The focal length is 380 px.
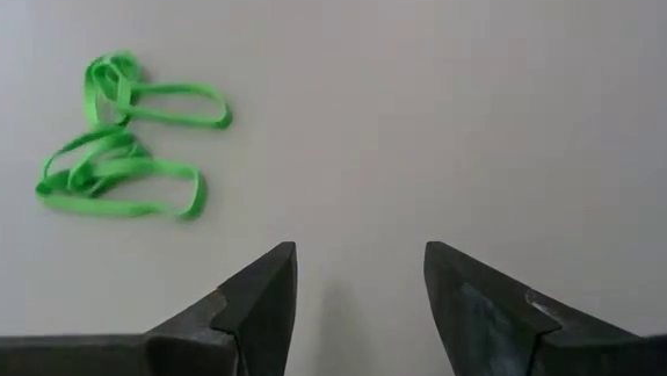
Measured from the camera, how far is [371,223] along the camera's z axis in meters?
0.145

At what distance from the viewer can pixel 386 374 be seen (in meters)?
0.119

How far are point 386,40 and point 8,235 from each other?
0.193 meters

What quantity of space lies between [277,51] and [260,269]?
0.141m

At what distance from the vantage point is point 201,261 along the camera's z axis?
142 millimetres

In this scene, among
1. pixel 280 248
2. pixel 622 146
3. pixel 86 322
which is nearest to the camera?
pixel 280 248

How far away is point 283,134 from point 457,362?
0.117 metres

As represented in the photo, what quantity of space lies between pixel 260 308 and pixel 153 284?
89mm

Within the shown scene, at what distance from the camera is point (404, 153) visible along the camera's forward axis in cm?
15.9

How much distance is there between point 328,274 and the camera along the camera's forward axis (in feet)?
0.447

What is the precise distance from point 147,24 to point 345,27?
114 millimetres

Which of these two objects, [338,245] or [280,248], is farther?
[338,245]

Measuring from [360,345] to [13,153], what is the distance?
183 mm

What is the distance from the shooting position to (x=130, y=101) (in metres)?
0.181

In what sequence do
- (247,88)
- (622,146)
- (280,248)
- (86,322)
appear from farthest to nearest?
(247,88)
(622,146)
(86,322)
(280,248)

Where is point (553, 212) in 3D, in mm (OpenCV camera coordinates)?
(83, 9, 142)

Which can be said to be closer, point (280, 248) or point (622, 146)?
point (280, 248)

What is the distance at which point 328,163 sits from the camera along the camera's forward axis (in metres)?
0.160

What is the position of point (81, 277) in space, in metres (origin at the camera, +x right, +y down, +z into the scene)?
(-0.098, 0.035, 0.142)

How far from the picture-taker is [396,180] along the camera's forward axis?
0.153 meters

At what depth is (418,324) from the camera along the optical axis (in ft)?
0.414

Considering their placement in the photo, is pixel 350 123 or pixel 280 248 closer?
pixel 280 248

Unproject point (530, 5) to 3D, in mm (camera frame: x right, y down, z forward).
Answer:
(103, -95, 198)
